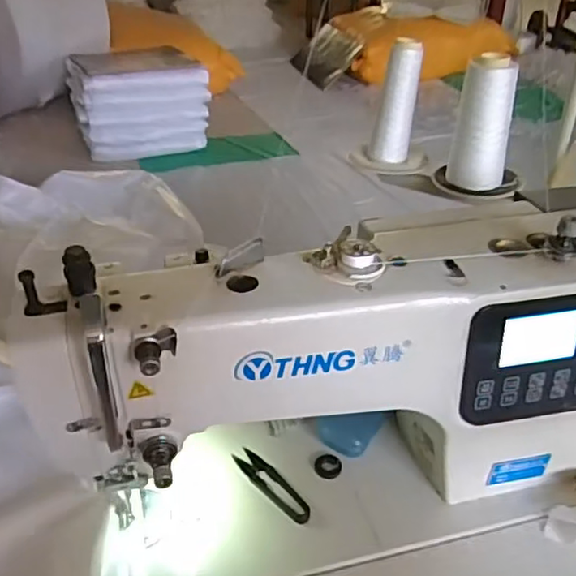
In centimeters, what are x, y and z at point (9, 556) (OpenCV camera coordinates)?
(-21.4, 20.6, 47.3)

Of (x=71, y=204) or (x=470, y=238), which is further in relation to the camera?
(x=71, y=204)

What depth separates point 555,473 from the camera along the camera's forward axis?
56.2cm

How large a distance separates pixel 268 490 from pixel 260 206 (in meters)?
2.298

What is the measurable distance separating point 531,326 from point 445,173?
0.480m

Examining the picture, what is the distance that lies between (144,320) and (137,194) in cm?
171.7

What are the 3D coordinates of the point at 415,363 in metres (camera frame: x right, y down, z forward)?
(0.091, 0.054, 0.444)

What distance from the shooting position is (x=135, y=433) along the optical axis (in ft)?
1.389

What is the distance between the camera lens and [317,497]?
551 mm

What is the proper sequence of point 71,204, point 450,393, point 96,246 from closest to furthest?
point 450,393, point 96,246, point 71,204

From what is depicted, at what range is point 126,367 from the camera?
1.290 ft

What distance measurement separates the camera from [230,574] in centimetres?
49.8

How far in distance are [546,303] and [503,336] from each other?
1.46 inches

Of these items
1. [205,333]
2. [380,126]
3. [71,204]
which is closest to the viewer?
[205,333]

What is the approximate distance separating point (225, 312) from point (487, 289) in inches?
7.14

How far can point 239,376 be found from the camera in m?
0.417

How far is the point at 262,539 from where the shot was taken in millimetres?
521

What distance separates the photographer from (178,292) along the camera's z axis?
41.5 centimetres

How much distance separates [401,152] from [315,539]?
0.588 metres

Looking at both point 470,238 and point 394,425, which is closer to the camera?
point 470,238

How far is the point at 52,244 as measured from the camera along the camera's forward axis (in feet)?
4.610

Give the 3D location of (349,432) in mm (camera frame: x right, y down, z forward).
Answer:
(58, 137, 587)
